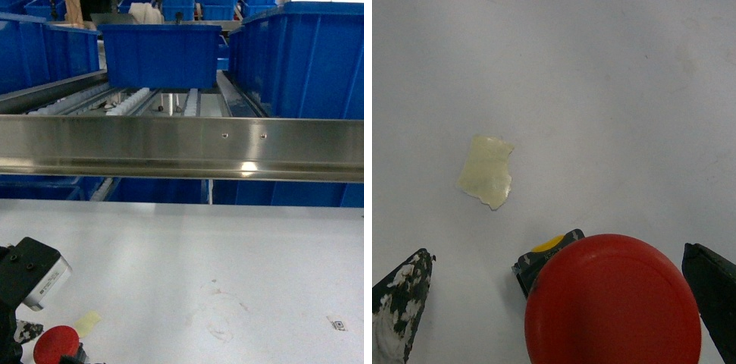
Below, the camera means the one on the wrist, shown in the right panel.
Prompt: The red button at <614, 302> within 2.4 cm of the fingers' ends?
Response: no

